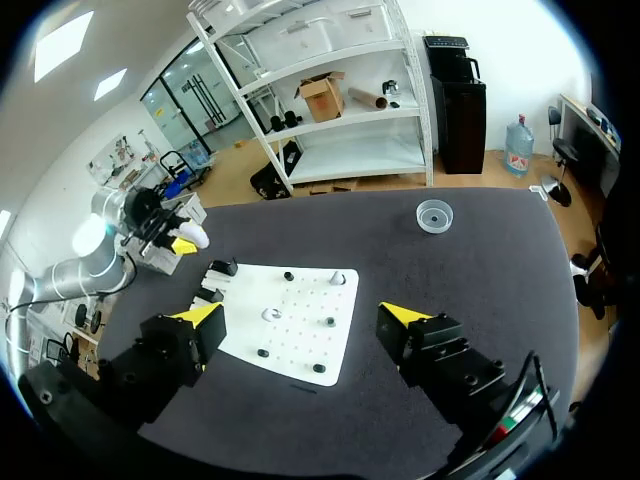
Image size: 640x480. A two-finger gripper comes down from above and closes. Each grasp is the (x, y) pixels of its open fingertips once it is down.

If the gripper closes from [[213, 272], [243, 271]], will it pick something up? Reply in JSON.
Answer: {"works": true}

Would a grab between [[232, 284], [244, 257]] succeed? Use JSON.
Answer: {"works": true}

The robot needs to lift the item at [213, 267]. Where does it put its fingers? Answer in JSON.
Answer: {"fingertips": [[216, 282], [238, 260]]}

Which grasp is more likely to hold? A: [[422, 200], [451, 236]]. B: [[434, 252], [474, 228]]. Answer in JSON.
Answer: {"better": "A", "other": "misses"}

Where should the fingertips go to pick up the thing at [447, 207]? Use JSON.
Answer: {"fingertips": [[410, 214], [458, 221]]}

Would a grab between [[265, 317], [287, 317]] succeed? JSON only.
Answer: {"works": true}

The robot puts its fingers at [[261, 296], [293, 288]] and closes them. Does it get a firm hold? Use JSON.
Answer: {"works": false, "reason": "misses"}

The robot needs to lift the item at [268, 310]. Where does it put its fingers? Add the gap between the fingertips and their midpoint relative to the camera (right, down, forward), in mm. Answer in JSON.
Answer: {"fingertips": [[275, 340], [277, 298]], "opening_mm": 63, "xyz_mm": [-42, 116, 270]}

